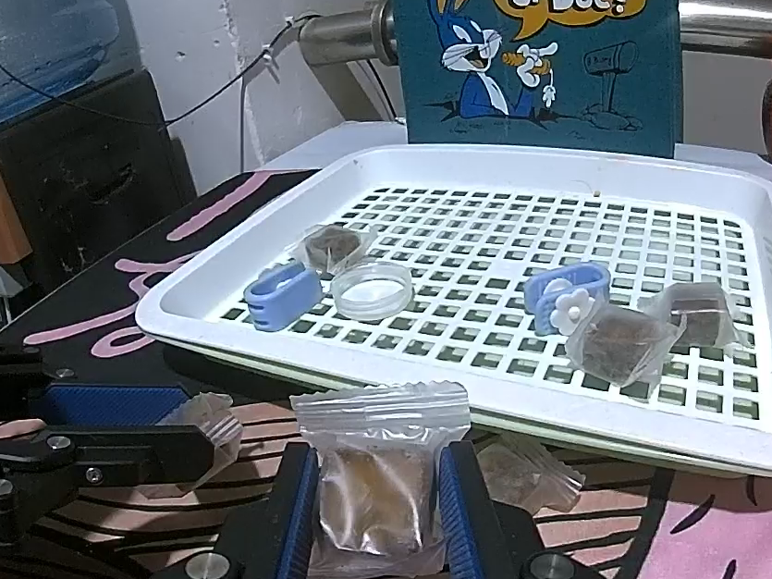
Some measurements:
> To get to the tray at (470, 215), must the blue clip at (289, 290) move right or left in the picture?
right
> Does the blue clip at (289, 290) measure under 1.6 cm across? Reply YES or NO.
NO
